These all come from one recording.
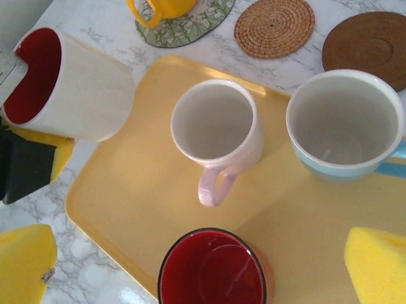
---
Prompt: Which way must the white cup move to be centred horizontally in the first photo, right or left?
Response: Right.

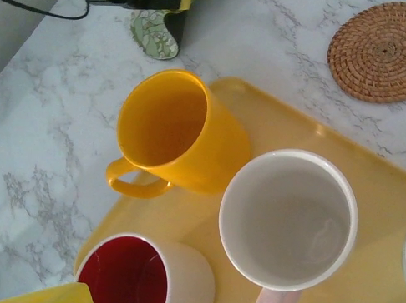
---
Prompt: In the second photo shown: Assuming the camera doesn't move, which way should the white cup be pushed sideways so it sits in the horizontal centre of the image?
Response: Left.

